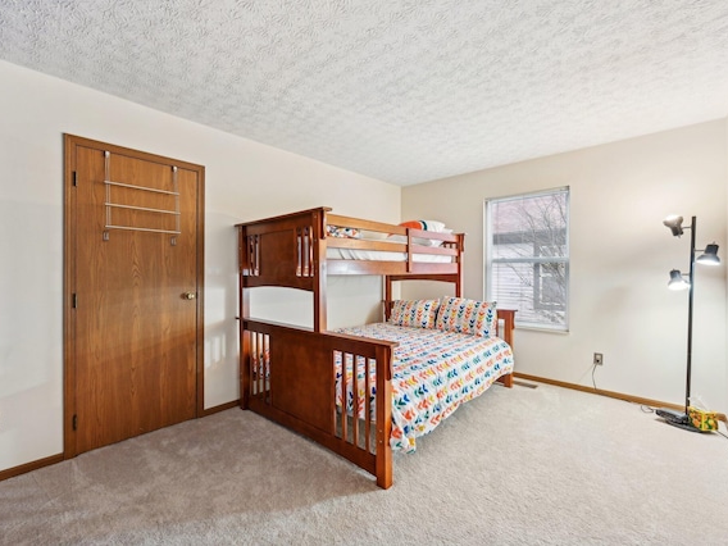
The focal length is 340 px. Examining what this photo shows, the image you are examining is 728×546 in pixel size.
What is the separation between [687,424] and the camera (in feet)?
8.75

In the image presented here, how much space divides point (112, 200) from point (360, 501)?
8.07ft

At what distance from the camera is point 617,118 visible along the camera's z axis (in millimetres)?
2756

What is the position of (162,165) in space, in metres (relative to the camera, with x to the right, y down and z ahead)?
(-1.54, -0.81, 2.57)

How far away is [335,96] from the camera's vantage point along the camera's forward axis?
238 centimetres

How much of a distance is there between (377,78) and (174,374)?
2.59 m

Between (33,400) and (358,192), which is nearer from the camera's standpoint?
(33,400)

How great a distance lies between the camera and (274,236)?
262cm

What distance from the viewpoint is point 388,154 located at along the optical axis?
3.54m

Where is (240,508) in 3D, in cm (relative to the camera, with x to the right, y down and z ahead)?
(-63, 119, 173)

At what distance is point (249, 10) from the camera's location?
158 centimetres

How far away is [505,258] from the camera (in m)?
3.99

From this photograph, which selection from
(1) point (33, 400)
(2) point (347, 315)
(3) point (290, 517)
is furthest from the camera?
(2) point (347, 315)

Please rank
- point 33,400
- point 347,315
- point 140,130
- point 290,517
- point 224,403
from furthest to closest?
point 347,315
point 224,403
point 140,130
point 33,400
point 290,517

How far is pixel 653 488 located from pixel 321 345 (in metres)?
2.02

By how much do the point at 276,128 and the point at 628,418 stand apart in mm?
3727

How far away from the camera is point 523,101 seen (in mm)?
2462

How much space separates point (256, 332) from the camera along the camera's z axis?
9.31 feet

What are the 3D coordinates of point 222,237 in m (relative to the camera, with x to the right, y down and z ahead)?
(-1.22, -0.30, 2.92)

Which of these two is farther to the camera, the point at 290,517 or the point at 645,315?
the point at 645,315

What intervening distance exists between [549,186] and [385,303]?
7.35ft

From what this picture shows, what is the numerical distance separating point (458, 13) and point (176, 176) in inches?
86.9

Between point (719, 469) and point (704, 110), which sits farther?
point (704, 110)
